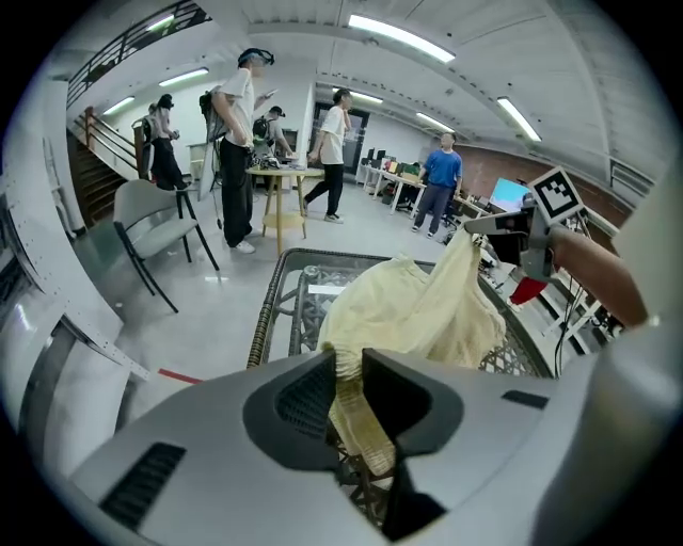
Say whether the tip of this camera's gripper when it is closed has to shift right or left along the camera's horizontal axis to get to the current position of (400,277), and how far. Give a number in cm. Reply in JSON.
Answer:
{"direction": "right", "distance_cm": 11.5}

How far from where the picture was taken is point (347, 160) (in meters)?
5.106

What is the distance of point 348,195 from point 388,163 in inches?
46.81

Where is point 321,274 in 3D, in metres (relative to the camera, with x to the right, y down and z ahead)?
(-0.047, 0.006, 0.332)

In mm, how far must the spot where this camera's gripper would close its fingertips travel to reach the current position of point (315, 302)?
178

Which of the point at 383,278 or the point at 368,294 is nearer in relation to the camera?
the point at 368,294

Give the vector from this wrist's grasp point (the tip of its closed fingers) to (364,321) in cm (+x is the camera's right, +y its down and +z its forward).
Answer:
(2.1, 1.9, 11.7)

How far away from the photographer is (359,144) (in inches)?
187.26

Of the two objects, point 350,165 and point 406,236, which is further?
point 350,165

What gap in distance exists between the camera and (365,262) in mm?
386

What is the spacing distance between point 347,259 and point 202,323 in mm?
1010

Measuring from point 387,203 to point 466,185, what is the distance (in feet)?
9.125

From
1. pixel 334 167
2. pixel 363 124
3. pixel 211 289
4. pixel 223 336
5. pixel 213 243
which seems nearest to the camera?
pixel 223 336

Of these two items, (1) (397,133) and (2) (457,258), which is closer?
(2) (457,258)

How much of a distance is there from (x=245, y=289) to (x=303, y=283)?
974 millimetres

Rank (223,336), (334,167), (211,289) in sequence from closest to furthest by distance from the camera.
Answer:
(223,336), (211,289), (334,167)

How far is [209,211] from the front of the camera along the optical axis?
1810mm

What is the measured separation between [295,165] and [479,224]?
4.603 feet

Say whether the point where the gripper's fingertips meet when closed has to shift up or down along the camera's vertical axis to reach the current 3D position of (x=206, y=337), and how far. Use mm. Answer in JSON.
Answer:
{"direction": "down", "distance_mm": 323}

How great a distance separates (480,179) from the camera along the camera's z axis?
3.368 meters

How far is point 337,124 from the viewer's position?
1424mm

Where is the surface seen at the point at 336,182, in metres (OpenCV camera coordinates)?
(-0.100, -1.135, 1.903)

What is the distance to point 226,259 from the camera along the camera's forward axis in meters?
1.215

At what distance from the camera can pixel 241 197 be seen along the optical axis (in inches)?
44.04

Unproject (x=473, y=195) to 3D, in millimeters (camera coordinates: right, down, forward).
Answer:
(3690, -2186, 3649)

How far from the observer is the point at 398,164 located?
2.801m

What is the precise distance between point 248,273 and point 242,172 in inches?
31.31
